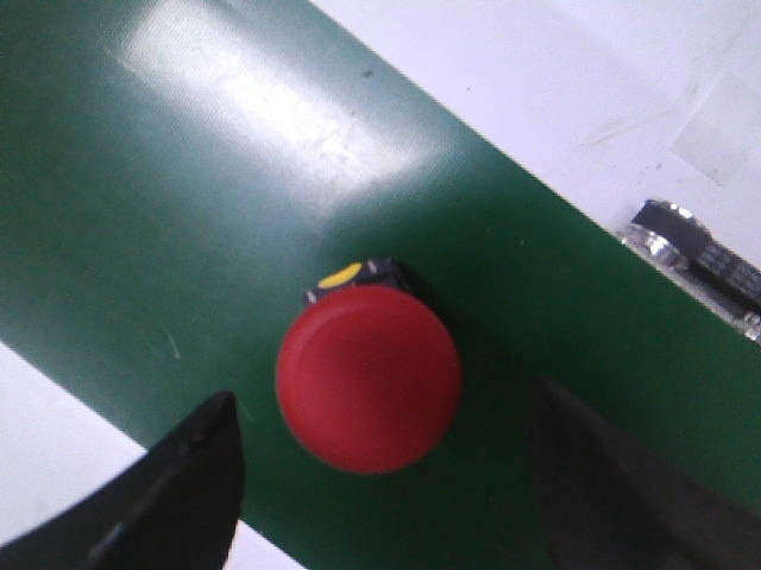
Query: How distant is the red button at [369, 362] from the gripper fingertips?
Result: About 0.9 in.
